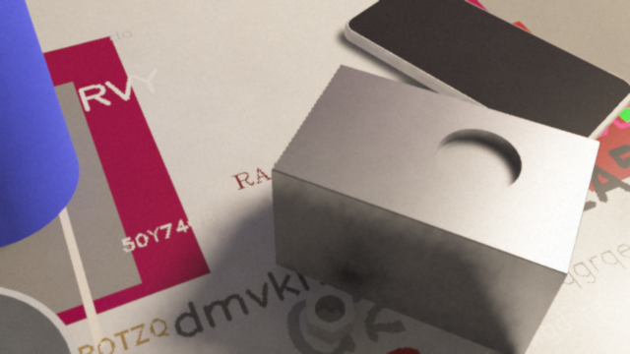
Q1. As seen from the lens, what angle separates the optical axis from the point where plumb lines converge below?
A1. 41°.

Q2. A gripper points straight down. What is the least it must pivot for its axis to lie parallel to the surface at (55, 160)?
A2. 1°.

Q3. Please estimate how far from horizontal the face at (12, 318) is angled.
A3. 73°.

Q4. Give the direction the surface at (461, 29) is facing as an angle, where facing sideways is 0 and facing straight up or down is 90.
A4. 90°.

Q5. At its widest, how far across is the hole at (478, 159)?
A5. 33 millimetres.

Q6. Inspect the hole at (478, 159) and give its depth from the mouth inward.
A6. 6 millimetres.

